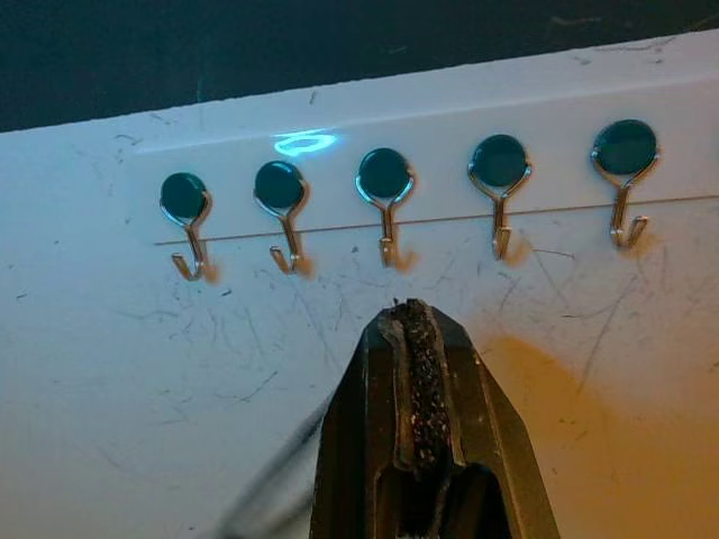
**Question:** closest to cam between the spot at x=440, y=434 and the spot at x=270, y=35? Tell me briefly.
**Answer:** Going with the spot at x=440, y=434.

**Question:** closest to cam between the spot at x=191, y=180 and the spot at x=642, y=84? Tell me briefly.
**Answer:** Going with the spot at x=642, y=84.

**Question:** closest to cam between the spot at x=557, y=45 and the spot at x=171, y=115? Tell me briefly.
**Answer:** Going with the spot at x=557, y=45.

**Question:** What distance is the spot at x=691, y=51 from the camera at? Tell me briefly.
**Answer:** 13.1 centimetres or so.

